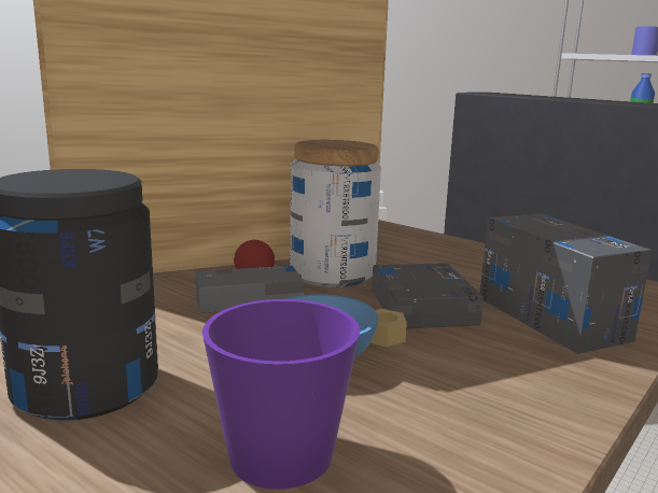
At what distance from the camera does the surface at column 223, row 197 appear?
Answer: About 62.8 cm
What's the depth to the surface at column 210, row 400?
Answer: About 39.2 cm
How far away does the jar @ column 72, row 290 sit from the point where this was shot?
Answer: About 34.1 cm
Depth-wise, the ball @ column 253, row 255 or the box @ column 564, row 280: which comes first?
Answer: The box
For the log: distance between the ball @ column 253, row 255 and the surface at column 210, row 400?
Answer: About 21.4 cm
